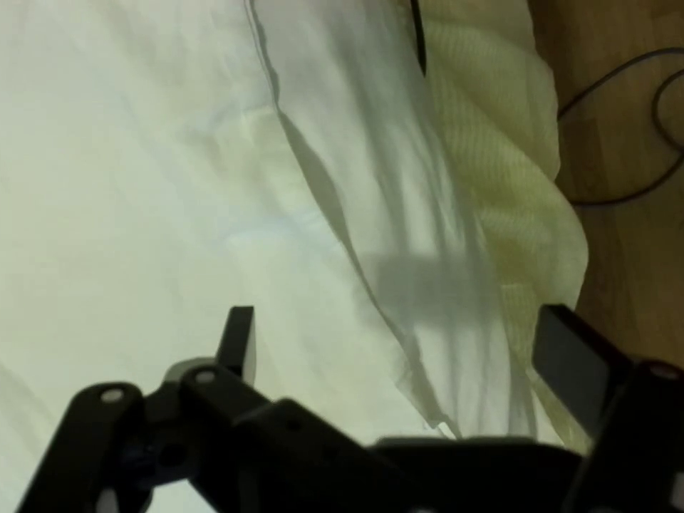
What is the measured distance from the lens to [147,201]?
23.7 cm

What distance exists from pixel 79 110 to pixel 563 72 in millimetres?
1153

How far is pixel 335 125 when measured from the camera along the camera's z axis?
0.233 meters

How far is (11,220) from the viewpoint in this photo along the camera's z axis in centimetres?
24.6

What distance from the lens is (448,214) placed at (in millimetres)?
282

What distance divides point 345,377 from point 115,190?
0.470 feet

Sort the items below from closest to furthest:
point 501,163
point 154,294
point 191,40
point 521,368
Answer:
1. point 191,40
2. point 154,294
3. point 521,368
4. point 501,163

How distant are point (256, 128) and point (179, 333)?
0.112 metres

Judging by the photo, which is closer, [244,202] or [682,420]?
[682,420]

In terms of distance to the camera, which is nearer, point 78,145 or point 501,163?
point 78,145

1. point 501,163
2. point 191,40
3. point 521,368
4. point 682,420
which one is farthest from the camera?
point 501,163

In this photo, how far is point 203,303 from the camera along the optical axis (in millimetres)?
256

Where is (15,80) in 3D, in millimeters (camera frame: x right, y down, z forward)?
(-147, -79, 224)

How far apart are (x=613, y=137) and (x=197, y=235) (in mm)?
1143

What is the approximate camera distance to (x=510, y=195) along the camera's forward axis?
453 mm

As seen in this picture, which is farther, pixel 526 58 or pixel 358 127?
pixel 526 58

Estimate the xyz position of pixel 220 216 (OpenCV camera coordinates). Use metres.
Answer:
(-0.056, -0.019, 0.237)

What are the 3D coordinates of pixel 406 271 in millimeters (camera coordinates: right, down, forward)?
(32, 8, 264)

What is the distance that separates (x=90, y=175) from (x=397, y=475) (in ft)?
0.696

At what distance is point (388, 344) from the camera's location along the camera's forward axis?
25.6 centimetres

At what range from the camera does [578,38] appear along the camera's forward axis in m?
1.137

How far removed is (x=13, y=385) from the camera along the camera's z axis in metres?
0.275

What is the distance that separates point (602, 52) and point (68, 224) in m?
1.184
